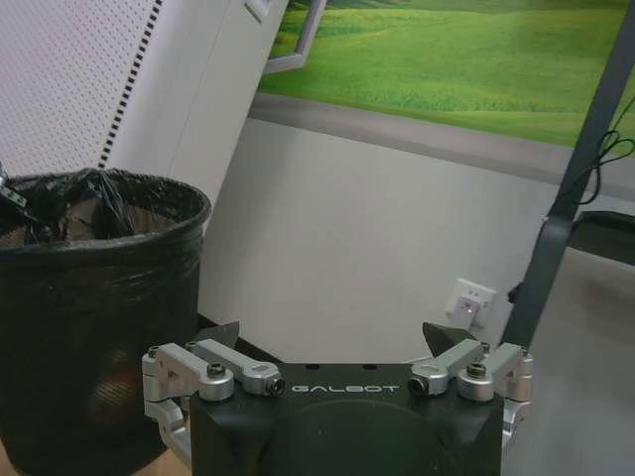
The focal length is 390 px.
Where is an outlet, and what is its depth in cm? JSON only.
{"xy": [466, 292], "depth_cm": 87.4}
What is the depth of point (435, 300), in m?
0.91
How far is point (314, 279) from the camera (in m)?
1.05
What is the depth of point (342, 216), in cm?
104.0
